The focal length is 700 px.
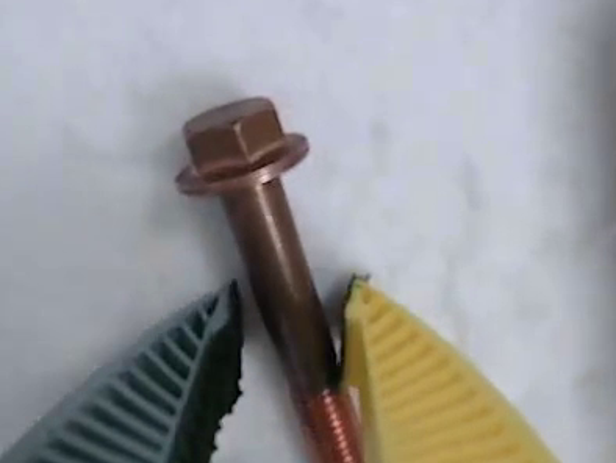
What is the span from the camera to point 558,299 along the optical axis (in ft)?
0.426

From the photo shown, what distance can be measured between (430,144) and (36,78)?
0.218 feet

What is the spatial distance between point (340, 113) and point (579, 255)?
0.165 feet

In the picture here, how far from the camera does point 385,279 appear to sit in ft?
0.413

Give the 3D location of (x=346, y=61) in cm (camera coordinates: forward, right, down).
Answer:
(11.7, 0.6, -2.8)

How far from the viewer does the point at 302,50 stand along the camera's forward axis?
0.116 meters

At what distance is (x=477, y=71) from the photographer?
0.391 feet

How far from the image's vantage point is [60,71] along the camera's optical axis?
4.44 inches

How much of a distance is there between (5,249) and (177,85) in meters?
0.040

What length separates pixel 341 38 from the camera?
0.116 m

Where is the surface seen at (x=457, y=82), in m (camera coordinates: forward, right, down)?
(0.119, 0.025, -0.025)

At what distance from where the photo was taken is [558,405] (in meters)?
0.135

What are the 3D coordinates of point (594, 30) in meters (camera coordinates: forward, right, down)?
(0.120, 0.049, -0.034)

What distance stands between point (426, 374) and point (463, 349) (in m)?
0.031

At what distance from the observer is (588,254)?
0.422 ft

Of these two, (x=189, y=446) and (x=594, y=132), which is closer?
(x=189, y=446)

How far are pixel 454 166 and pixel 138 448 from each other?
69 mm

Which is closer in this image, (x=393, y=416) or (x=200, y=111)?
(x=393, y=416)

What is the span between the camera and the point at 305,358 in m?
0.117

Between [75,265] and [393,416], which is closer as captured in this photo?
[393,416]
